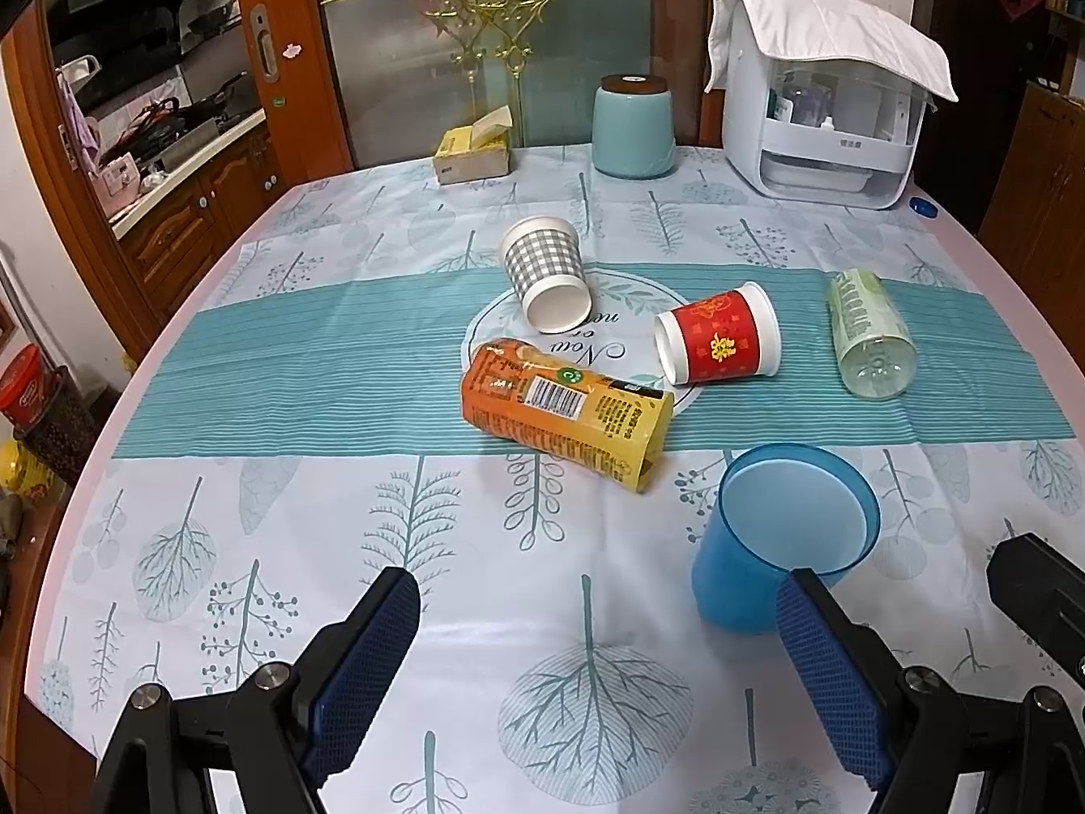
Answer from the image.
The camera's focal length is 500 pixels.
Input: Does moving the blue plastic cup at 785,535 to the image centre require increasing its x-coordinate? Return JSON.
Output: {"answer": "no"}
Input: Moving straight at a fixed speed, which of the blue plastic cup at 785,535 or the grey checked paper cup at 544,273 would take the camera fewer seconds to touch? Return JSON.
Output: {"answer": "the blue plastic cup"}
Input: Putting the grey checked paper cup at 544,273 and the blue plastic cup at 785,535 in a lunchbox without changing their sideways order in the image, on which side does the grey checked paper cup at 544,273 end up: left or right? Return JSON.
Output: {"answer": "left"}
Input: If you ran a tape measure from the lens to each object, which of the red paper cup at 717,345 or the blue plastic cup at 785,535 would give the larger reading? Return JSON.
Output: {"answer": "the red paper cup"}
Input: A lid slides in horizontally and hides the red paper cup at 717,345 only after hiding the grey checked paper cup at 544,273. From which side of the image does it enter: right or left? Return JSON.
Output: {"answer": "left"}
